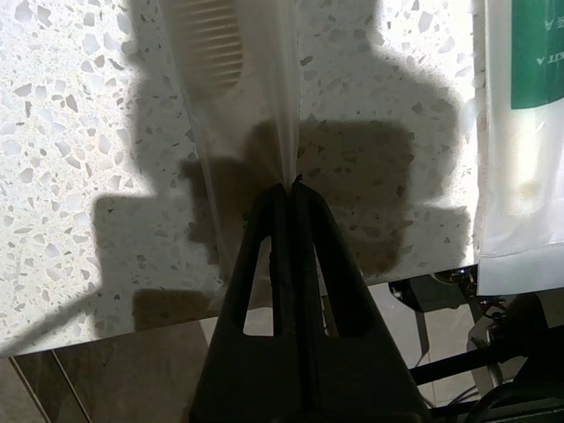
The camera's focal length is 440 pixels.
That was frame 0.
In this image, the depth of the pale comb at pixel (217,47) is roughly 116 millimetres.
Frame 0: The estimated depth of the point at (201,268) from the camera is 141 millimetres.
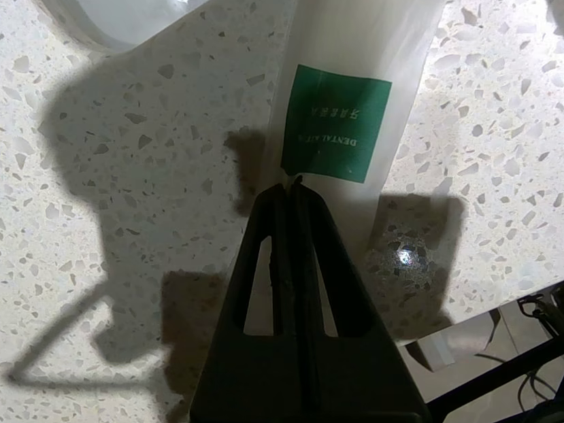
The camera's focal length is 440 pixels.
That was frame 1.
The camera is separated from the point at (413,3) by 113 millimetres.
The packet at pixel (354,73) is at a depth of 118 millimetres.
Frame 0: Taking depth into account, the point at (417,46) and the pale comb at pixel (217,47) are 52 millimetres apart.
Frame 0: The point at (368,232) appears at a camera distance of 137 millimetres.
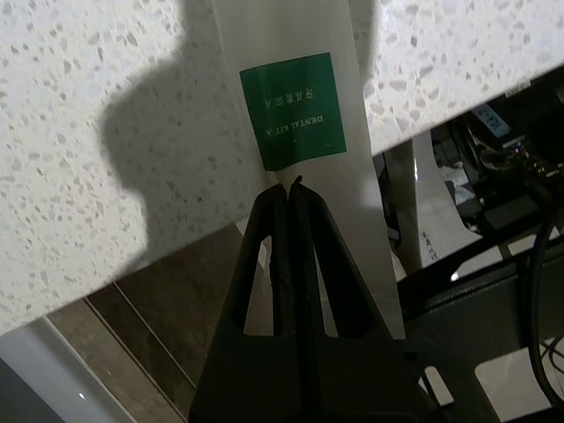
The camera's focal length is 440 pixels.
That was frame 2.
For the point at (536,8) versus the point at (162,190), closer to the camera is the point at (536,8).
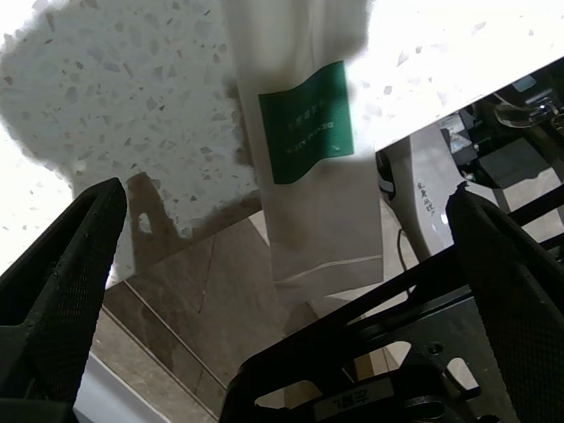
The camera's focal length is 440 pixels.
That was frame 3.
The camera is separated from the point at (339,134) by 135 millimetres.
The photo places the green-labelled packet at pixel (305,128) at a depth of 127 millimetres.
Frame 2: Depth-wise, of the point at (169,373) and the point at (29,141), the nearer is the point at (29,141).
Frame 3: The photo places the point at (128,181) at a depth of 142 millimetres.
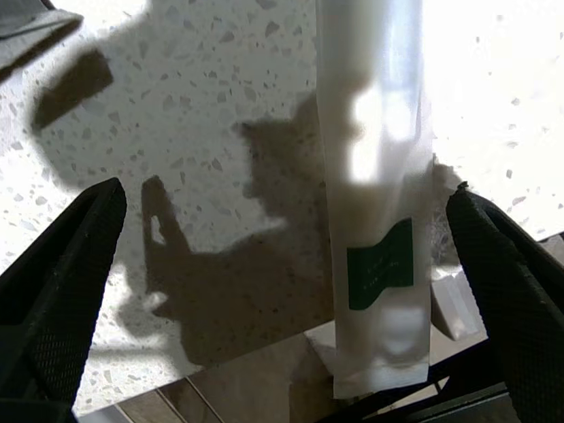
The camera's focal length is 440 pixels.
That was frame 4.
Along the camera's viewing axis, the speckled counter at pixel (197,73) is 137 millimetres out.
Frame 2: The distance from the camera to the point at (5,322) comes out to 206 millimetres.
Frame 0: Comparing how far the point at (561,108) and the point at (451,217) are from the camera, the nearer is the point at (561,108).
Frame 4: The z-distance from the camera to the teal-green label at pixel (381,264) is 158 millimetres.
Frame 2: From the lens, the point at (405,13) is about 149 millimetres away.
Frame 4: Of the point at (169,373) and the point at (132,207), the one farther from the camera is the point at (169,373).
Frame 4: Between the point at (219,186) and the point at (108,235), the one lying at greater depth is the point at (219,186).
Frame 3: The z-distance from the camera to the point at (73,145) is 135 millimetres.
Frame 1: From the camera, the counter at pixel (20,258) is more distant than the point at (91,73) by 21 millimetres.
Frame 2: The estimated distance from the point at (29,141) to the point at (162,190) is 56 millimetres.
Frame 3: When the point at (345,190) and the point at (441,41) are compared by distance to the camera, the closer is the point at (441,41).
